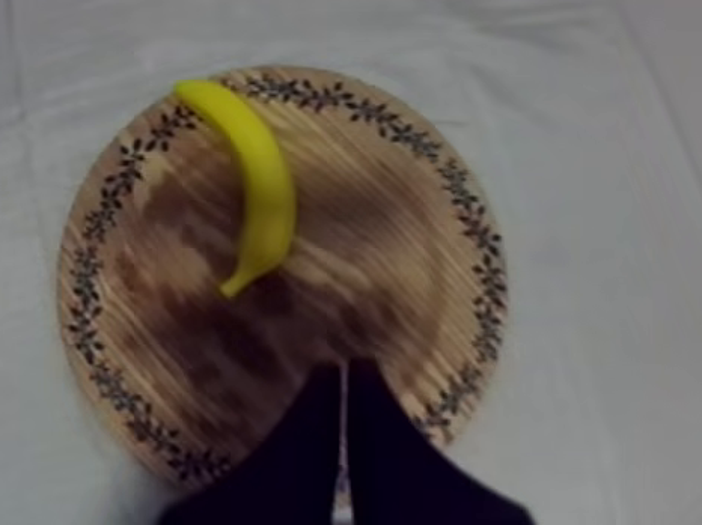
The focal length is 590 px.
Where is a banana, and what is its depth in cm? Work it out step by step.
Location: (256, 185)
Opposite edges: (222, 86), (265, 273)
Size in pixels = √((265 − 222)² + (273 − 86)²) = 192 px
Physical size ≈ 12.3 cm
Distance from the camera = focal length × physical size ÷ size in pixels = 590 × 12.3 ÷ 192 = 37.8 cm
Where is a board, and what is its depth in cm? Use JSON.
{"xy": [418, 245], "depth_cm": 40.6}
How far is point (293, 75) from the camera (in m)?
0.403
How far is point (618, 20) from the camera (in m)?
0.490
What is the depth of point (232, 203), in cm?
38.7
